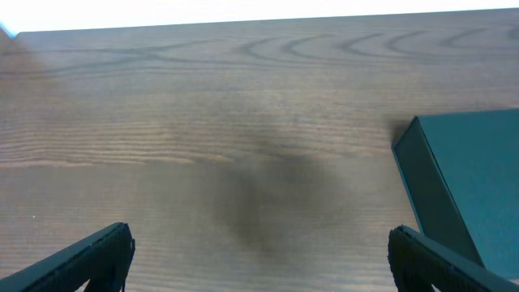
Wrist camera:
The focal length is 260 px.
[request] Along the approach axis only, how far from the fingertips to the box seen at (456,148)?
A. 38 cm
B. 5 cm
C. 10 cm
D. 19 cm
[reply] D
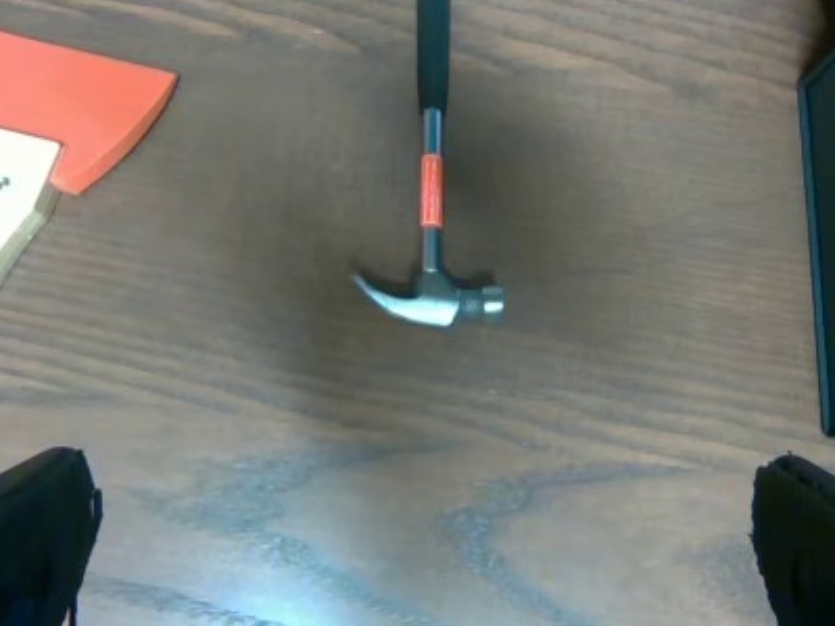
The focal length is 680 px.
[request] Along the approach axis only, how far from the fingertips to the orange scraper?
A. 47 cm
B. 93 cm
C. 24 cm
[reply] C
